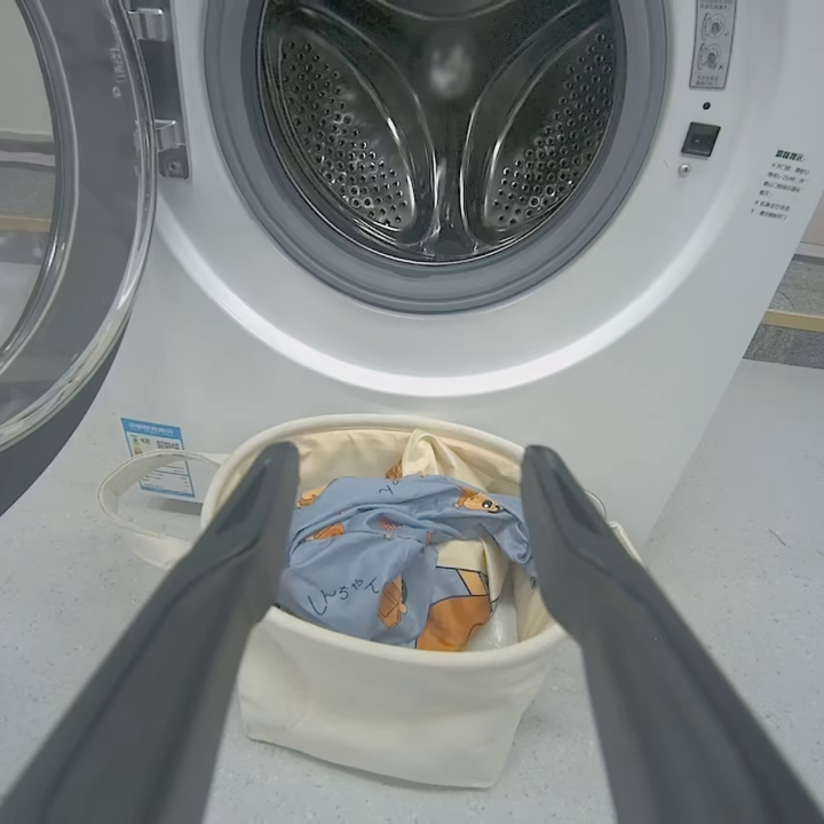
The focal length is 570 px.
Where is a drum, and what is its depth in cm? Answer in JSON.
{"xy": [442, 127], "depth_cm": 77.4}
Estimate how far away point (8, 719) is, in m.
0.503
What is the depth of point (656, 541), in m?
0.760
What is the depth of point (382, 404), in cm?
57.2
